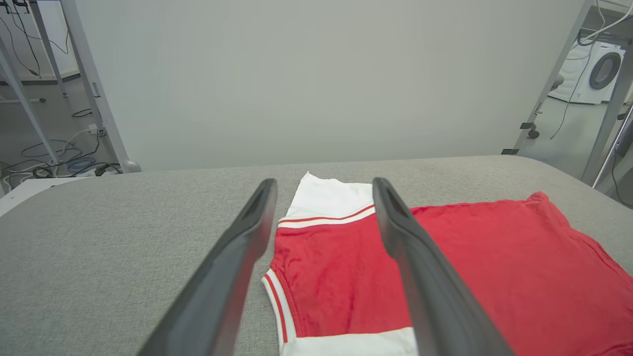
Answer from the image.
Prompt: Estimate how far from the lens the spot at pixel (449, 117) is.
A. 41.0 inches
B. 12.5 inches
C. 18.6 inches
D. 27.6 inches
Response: D

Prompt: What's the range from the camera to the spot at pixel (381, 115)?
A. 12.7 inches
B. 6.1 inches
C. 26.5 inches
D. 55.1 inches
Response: C

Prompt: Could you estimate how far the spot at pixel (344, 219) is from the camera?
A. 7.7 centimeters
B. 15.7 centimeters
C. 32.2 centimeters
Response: C

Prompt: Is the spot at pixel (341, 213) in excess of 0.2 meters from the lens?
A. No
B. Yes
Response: B

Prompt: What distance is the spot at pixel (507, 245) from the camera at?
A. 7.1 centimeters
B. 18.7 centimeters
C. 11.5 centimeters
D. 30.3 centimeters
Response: D

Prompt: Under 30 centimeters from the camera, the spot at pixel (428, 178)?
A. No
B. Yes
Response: A

